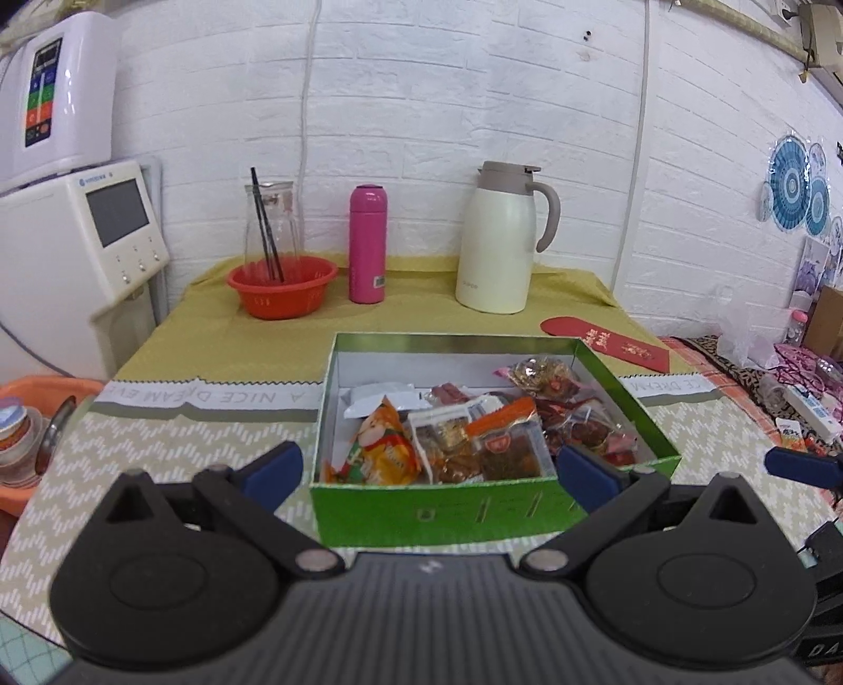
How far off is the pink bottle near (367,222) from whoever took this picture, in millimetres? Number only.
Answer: 593
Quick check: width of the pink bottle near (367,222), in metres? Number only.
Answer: 0.059
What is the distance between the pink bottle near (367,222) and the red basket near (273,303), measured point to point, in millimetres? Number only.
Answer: 193
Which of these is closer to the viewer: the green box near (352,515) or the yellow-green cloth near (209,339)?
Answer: green box
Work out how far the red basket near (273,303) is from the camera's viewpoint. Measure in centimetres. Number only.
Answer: 53.9
